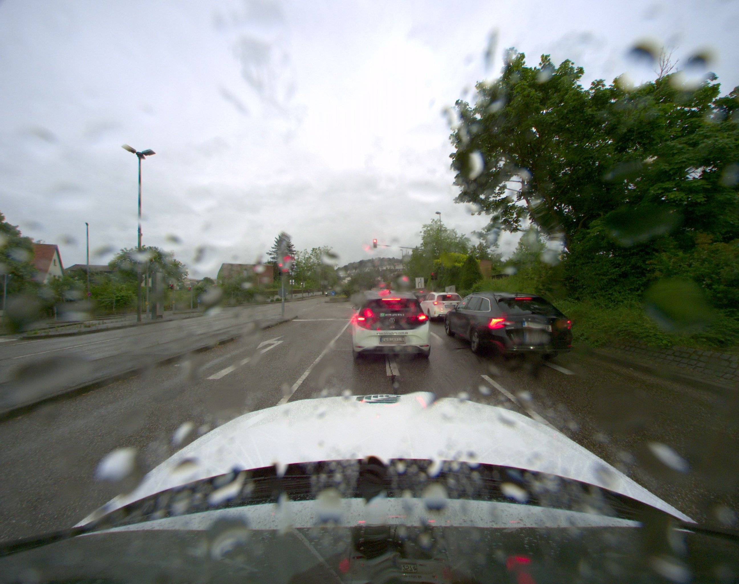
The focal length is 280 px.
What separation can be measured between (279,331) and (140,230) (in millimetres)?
12664

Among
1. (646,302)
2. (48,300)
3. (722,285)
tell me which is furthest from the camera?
(48,300)

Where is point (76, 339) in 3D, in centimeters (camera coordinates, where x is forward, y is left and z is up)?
(1037, 1118, -181)

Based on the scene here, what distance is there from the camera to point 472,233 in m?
15.5

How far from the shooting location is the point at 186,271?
7132 cm

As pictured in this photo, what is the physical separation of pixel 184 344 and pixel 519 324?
850 cm

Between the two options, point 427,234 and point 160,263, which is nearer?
point 427,234

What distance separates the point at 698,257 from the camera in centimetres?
658

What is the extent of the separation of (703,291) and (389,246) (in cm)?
2466

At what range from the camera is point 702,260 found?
6.57m

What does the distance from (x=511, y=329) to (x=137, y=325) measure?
18098 millimetres

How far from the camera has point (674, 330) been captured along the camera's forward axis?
5.78 metres

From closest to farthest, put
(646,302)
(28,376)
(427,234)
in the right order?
1. (28,376)
2. (646,302)
3. (427,234)

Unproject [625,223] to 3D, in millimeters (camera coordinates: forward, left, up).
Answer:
(8227, -7479, 1970)

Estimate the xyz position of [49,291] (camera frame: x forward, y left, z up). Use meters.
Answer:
(33.12, 38.90, -0.12)

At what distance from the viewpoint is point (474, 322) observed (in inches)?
240

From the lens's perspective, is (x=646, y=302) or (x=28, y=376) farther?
(x=646, y=302)

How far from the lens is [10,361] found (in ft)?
22.2

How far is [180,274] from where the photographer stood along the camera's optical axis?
69501 millimetres

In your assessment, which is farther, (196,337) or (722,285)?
(196,337)

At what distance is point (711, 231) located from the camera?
7297 millimetres

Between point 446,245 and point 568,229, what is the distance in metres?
42.5

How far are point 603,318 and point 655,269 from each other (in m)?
2.07
